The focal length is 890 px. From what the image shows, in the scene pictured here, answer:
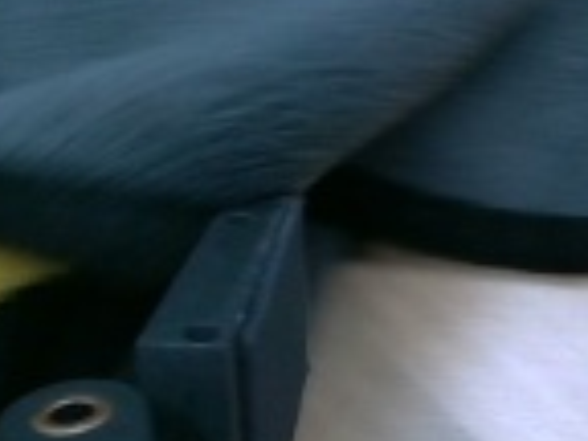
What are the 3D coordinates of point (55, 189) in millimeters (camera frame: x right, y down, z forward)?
(-24, -3, 94)

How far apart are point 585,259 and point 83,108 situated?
0.292 ft

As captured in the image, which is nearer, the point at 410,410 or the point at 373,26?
the point at 373,26

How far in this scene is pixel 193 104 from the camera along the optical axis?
0.098 meters

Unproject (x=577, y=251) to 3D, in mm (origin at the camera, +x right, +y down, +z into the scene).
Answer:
(48, 5, 146)

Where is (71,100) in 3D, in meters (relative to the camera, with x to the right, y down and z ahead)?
(-0.022, -0.012, 0.095)

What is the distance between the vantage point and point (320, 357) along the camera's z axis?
14.1 cm

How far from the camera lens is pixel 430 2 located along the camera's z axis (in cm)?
13.0

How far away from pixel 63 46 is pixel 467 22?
61 millimetres

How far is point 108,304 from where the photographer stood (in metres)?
0.116

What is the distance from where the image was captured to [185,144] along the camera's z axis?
0.318 feet

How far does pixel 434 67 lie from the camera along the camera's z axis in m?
0.133

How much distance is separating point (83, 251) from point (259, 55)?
29 mm

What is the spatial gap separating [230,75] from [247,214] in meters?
0.016

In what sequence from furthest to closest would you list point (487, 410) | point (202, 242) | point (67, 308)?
point (487, 410), point (67, 308), point (202, 242)

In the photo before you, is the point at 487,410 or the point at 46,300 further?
the point at 487,410

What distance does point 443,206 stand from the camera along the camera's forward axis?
0.152 metres

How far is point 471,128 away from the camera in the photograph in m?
0.157

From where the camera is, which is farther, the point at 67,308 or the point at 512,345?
the point at 512,345

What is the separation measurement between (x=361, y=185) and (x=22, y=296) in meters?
0.066

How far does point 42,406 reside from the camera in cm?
7.1

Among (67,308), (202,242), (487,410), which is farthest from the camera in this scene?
(487,410)
